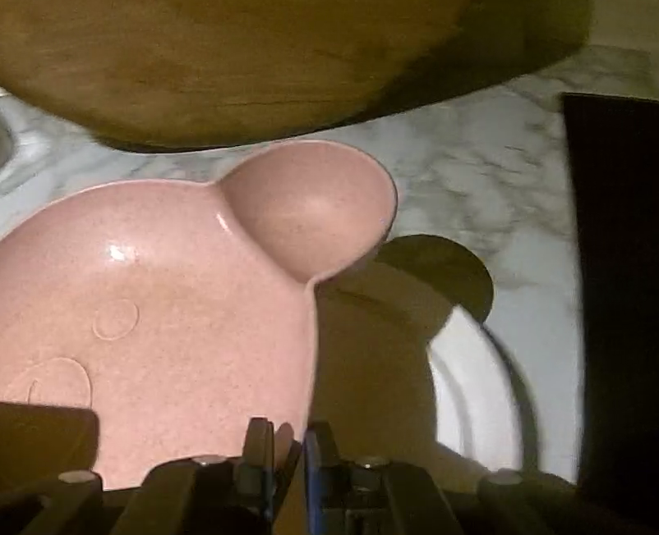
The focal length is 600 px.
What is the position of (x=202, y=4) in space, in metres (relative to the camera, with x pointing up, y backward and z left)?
(0.162, -0.345, 0.076)

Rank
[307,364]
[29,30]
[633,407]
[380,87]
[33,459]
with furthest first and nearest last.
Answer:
1. [380,87]
2. [29,30]
3. [633,407]
4. [33,459]
5. [307,364]

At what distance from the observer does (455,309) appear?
0.26m

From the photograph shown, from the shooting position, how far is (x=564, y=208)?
1.150ft

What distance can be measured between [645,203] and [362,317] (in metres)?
0.20

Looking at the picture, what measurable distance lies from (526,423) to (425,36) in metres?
0.25

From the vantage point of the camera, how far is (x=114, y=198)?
0.21 m

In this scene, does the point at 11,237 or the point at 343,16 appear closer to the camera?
the point at 11,237

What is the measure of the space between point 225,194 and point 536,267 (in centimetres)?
19.1

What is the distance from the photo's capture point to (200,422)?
0.18 metres

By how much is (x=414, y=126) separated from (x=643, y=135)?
0.16m

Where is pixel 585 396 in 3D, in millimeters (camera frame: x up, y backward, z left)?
(-59, -263, -120)

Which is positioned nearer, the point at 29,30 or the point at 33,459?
the point at 33,459

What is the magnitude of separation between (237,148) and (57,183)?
0.15m

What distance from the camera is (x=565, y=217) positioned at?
34.6cm

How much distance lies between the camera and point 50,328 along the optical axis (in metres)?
0.20

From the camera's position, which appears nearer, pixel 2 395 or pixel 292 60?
pixel 2 395

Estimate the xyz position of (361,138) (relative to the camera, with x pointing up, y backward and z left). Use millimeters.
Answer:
(90, -420, -23)

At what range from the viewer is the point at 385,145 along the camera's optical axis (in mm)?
411

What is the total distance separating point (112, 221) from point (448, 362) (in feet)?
0.49

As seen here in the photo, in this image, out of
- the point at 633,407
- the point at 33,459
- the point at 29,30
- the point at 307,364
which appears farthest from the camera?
the point at 29,30

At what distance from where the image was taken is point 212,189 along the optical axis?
0.21 m

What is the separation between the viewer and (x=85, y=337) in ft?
0.66
